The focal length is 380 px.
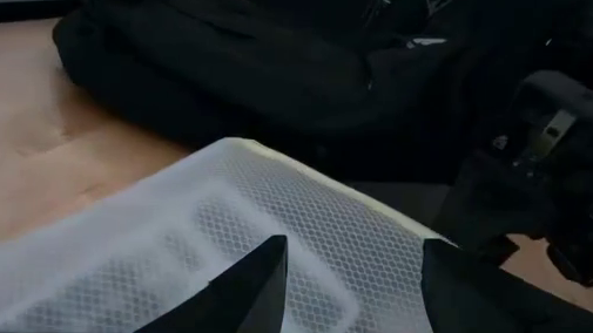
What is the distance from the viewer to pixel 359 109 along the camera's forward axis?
1.096ft

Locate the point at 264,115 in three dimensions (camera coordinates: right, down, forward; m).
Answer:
(-0.026, -0.042, 0.319)

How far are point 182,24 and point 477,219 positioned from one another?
1.006 feet

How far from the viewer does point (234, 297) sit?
6.7cm

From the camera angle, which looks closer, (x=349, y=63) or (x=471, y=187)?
(x=471, y=187)

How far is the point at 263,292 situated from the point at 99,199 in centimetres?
22.1

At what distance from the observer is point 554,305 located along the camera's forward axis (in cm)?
6.1

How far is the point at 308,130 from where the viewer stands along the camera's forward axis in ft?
1.058

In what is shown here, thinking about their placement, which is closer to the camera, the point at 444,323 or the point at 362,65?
the point at 444,323

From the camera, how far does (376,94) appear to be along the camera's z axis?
33.6cm

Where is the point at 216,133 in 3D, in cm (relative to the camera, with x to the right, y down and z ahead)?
(-6.6, -2.7, 31.9)

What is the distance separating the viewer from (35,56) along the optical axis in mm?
359

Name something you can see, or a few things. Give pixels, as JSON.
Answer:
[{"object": "white mesh", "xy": [283, 229]}]

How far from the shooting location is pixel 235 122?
32.2 cm

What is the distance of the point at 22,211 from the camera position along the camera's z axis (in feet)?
0.744

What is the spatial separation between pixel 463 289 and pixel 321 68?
34.1cm

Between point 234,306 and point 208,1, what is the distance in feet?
1.471

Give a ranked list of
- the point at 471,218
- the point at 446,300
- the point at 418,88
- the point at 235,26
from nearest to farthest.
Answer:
the point at 446,300, the point at 471,218, the point at 418,88, the point at 235,26
